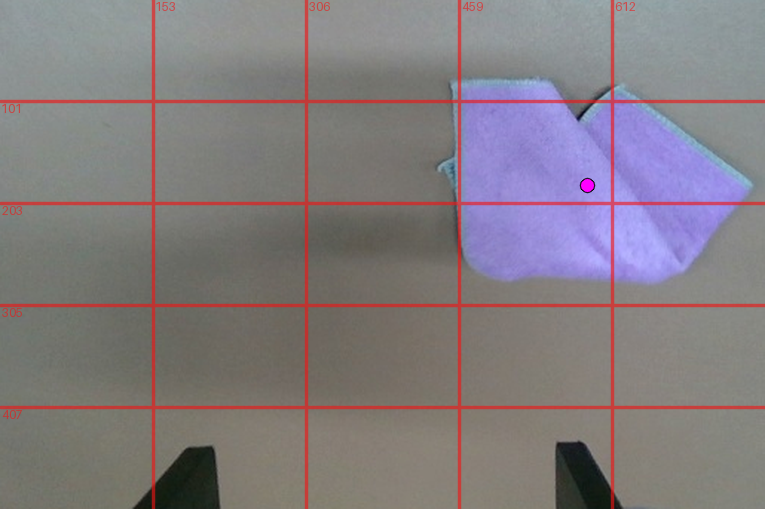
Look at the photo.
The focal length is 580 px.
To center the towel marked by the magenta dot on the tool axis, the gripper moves 119 millimetres to the right and 72 millimetres up.
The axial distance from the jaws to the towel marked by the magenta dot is 223 millimetres.
